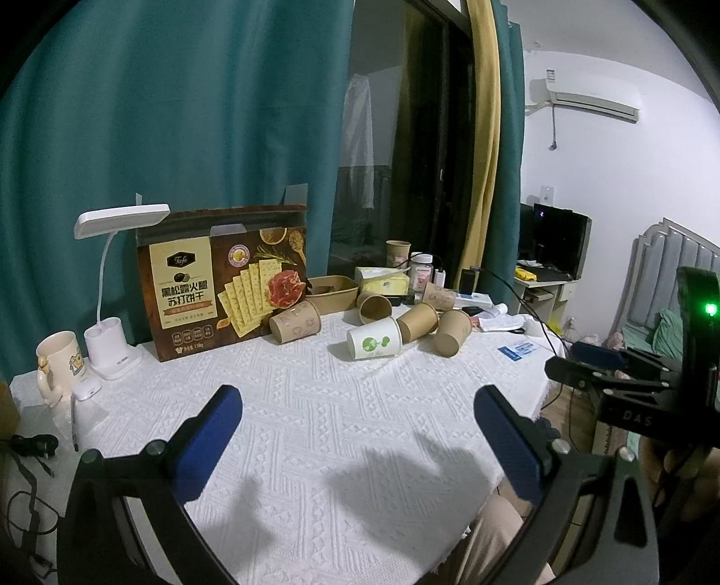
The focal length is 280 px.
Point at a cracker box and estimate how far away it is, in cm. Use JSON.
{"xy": [218, 273], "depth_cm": 44.0}
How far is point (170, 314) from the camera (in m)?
0.40
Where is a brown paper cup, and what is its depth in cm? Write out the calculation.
Location: (298, 321)
Opposite edges: (273, 335), (317, 313)
Span in the image = √((317 − 273)² + (335 − 313)²) = 49 px
True span ≈ 9.5 cm
Depth = focal length × true span ÷ span in the image = 280 × 9.5 ÷ 49 = 54.3 cm
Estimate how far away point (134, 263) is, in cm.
42.1
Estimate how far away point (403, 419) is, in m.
0.36
